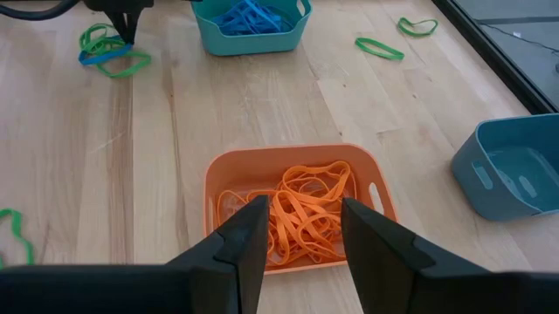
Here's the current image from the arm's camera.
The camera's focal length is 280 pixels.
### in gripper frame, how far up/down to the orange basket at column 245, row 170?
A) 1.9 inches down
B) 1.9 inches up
A

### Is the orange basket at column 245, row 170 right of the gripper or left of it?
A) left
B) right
A

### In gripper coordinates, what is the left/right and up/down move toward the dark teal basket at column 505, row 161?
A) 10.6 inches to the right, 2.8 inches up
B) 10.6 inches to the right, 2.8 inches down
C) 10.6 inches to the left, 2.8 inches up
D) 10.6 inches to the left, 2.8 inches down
B

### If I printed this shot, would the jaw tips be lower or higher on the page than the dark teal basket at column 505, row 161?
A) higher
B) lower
B

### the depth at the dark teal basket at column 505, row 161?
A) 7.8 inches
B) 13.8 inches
B

